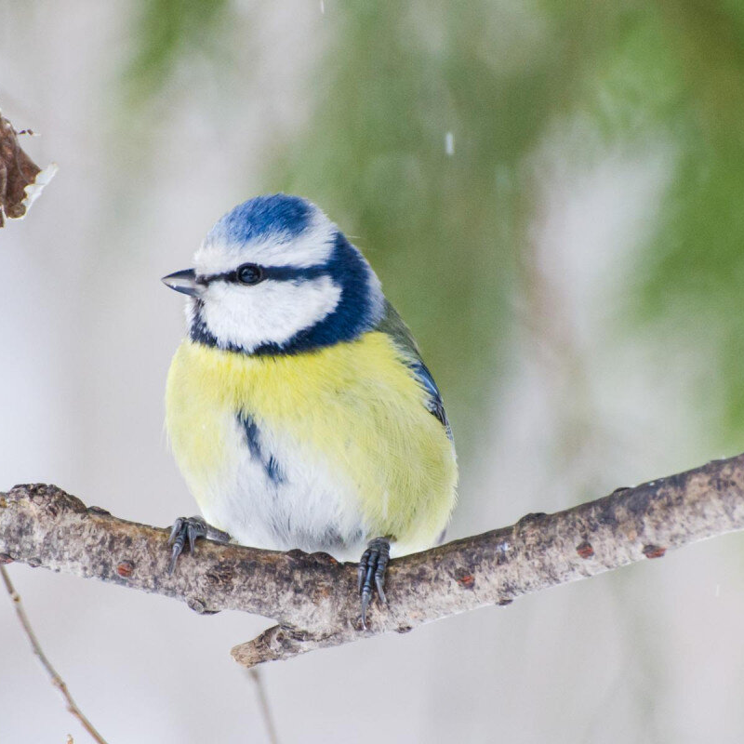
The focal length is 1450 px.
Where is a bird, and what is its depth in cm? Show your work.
Position in the image: (302, 398)
Opposite edges: (235, 207), (363, 626)
Apparent span = √((363 - 235)² + (626 - 207)²) = 438 px
True span ≈ 7.4 cm
Distance = focal length · true span / apparent span = 1450 · 7.4 / 438 = 24.5 cm
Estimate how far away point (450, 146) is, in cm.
21.6
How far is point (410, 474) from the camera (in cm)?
24.4
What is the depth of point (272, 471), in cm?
24.1
